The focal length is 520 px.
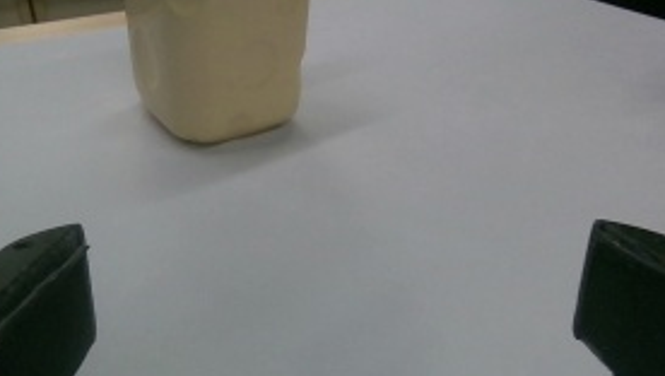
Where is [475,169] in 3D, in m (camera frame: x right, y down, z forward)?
(0.079, -0.010, 0.301)

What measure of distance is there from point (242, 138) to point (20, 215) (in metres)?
0.124

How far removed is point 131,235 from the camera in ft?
0.733

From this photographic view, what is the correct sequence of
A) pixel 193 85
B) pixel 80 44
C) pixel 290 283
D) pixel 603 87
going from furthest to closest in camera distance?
pixel 603 87 > pixel 80 44 > pixel 193 85 > pixel 290 283

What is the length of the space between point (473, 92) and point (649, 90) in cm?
14.5

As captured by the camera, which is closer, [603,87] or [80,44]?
[80,44]

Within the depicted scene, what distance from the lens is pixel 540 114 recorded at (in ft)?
1.215

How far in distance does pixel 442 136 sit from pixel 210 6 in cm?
16.1

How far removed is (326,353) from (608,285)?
4.56 inches

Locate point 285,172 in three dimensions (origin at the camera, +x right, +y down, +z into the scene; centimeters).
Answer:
(-2.6, -0.8, 27.7)

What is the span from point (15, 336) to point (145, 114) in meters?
0.264

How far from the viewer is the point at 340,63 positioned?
404 millimetres

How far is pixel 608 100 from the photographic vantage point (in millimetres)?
402

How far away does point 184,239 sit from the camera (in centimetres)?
22.5

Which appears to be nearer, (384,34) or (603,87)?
(603,87)

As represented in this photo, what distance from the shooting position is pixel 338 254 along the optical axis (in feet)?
0.754

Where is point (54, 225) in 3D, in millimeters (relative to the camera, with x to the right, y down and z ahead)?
(-125, 17, 222)

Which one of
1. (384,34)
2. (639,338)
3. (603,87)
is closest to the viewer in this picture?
(639,338)

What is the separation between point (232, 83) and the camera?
0.268m

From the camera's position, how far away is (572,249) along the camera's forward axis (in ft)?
0.831

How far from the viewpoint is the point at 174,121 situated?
0.901ft

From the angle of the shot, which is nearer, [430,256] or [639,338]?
[639,338]

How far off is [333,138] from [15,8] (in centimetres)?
134.5
